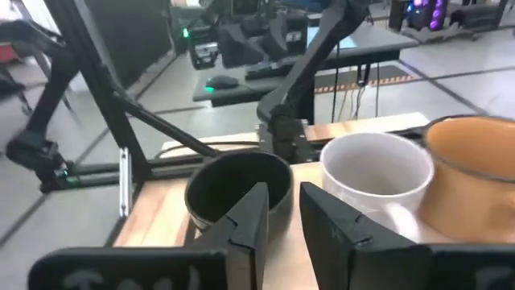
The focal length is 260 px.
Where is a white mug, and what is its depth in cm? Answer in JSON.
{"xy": [378, 167], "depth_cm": 29.2}
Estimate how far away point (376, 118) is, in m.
0.715
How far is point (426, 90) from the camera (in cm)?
271.9
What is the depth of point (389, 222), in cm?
21.4
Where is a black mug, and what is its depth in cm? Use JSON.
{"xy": [222, 181], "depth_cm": 30.0}
